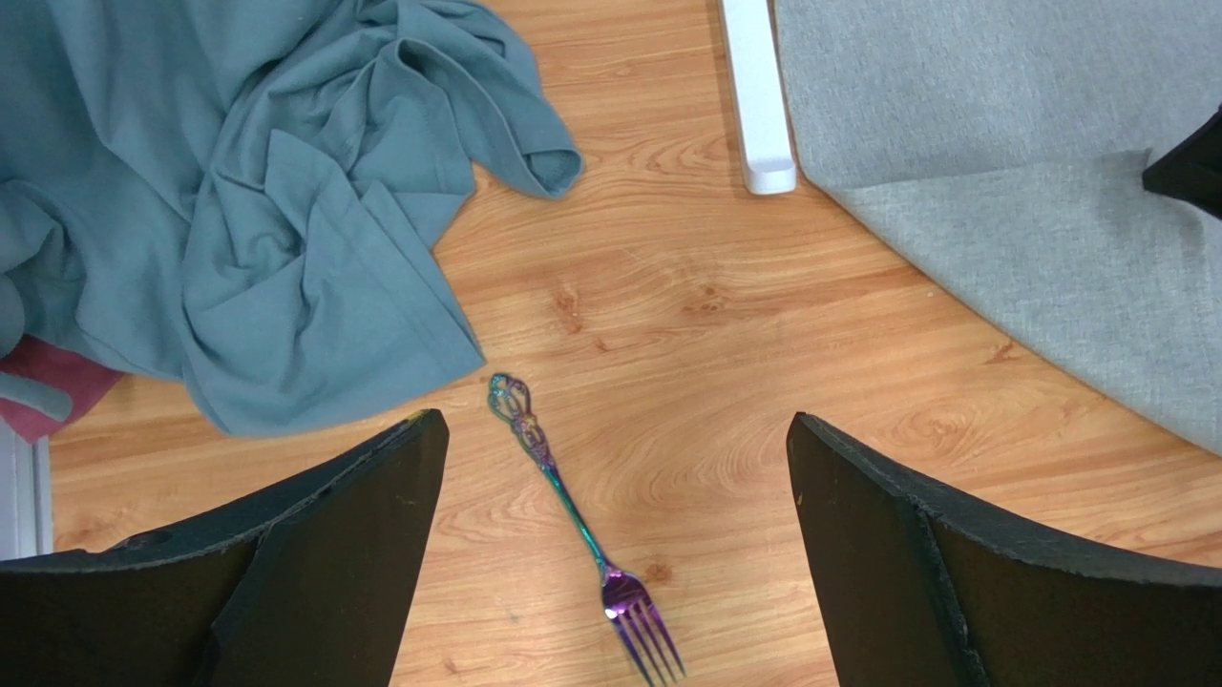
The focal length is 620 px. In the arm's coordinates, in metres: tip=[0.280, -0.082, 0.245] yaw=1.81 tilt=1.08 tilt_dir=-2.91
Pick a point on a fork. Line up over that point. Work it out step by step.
Fork: pixel (624, 593)
Spot straight below the gripper: (611, 460)
Gap right in the image ≈ 0.009 m
Gap up in the image ≈ -0.077 m
Image right, in the arm's axes = (cos(yaw), sin(yaw)) = (cos(1.81), sin(1.81)) = (-0.237, 0.972)
Image up, in the arm's axes = (-sin(yaw), cos(yaw)) = (-0.972, -0.237)
Move = gap right × image right + gap up × image up = 0.009 × (-0.237, 0.972) + (-0.077) × (-0.972, -0.237) = (0.073, 0.027) m
Goal = tip + move = (0.280, -0.082) + (0.073, 0.027) = (0.353, -0.055) m
Length of the move = √(0.073² + 0.027²) = 0.078 m
Lined up before moving (within 0.02 m)? 0.078 ≥ 0.02, so no
